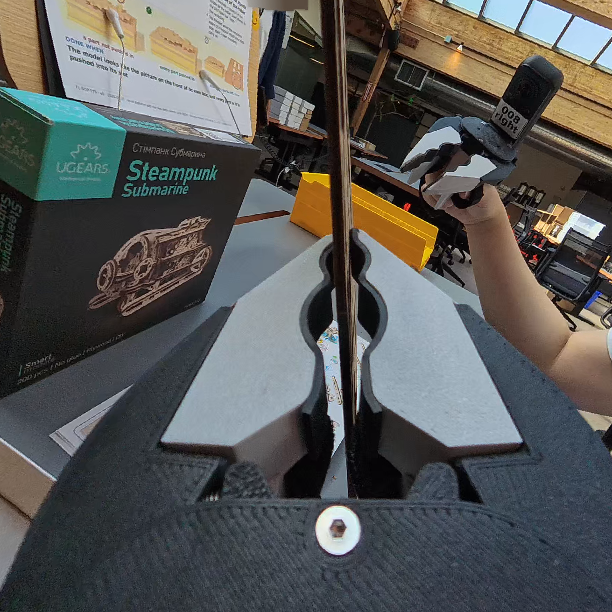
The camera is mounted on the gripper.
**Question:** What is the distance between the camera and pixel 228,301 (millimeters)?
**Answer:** 433 mm.

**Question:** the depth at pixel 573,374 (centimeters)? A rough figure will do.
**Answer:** 45 cm.

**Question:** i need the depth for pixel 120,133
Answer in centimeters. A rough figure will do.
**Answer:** 20 cm.

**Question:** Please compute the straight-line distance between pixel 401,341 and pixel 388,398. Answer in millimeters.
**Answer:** 16 mm.

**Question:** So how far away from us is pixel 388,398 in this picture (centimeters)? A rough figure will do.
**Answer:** 7 cm.

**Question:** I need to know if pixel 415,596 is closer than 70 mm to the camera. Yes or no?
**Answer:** Yes.

